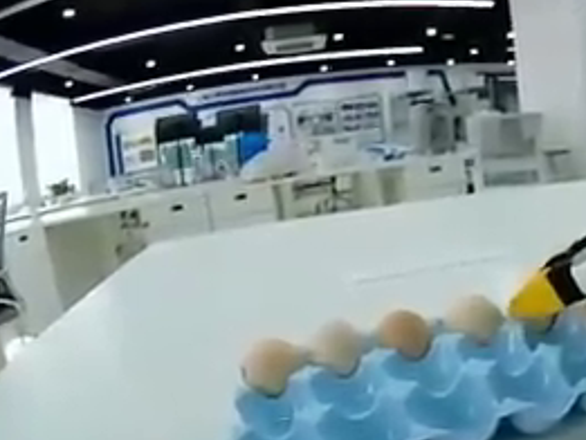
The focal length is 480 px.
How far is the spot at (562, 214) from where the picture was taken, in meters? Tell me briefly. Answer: The distance from the camera to the spot at (562, 214) is 0.803 m.
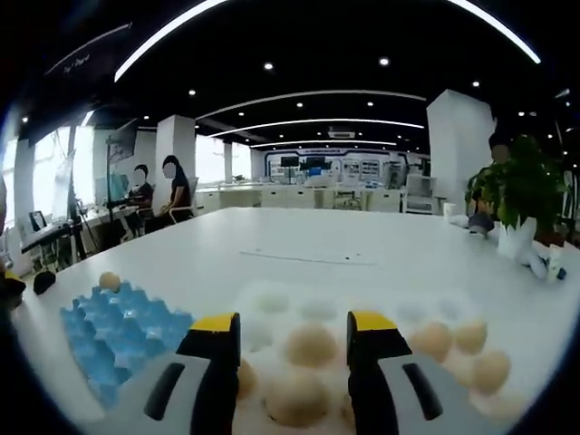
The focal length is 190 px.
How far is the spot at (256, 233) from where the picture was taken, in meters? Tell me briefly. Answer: The distance from the camera to the spot at (256, 233) is 0.584 m.
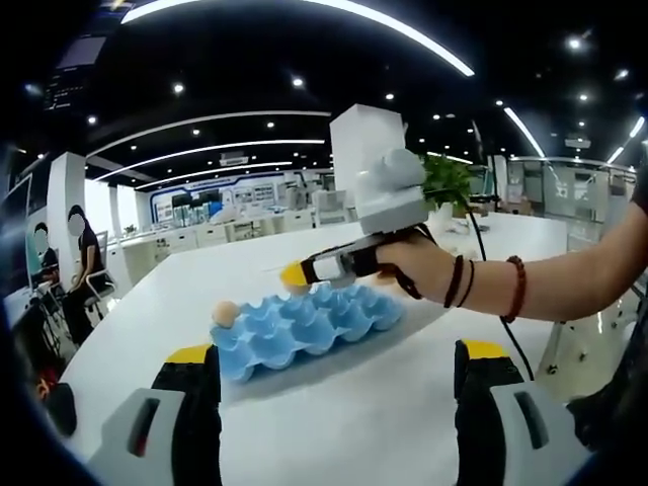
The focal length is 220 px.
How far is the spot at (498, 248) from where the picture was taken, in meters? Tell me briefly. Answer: The distance from the camera to the spot at (498, 248) is 0.555 m.
